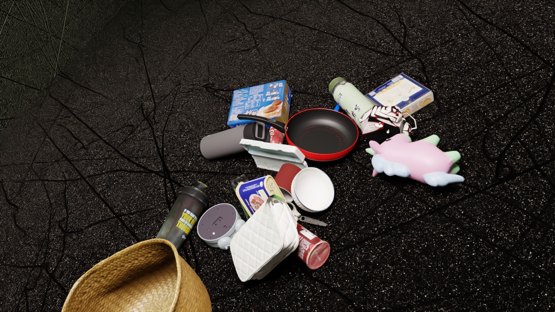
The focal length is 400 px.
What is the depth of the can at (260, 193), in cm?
105.8
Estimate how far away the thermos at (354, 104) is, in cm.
123.5
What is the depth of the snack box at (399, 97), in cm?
119.4
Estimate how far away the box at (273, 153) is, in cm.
114.8
